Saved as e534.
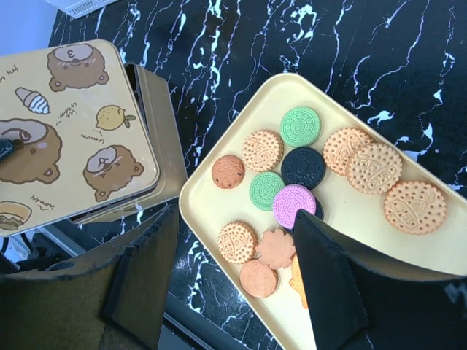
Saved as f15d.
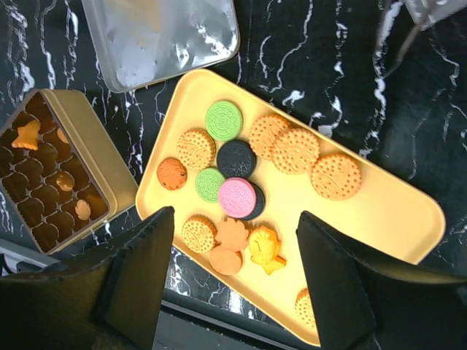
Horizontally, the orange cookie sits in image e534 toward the right.
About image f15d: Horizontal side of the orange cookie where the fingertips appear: left
